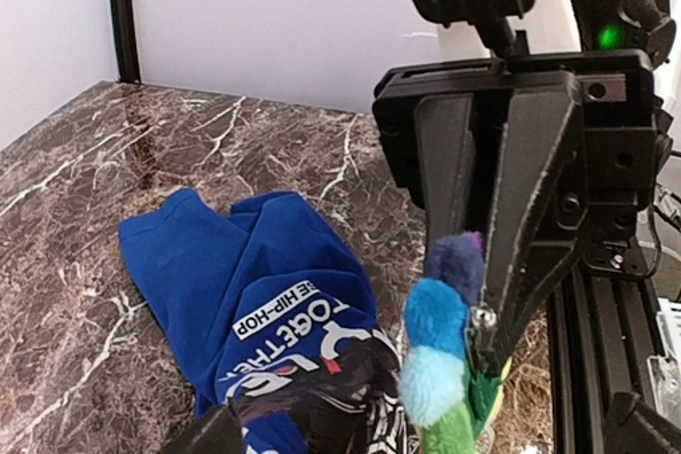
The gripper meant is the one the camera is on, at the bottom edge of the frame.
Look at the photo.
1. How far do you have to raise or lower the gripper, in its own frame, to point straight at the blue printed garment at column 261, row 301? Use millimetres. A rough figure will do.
85 mm down
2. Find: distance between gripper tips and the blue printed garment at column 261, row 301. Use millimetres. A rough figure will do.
approximately 202 mm
